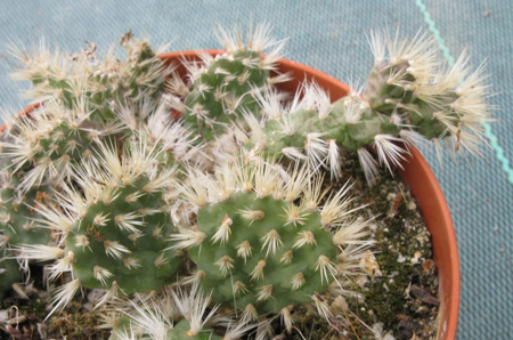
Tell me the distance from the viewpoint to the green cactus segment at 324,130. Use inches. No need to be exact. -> 8 inches
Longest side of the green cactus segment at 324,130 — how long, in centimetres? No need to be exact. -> 5 centimetres
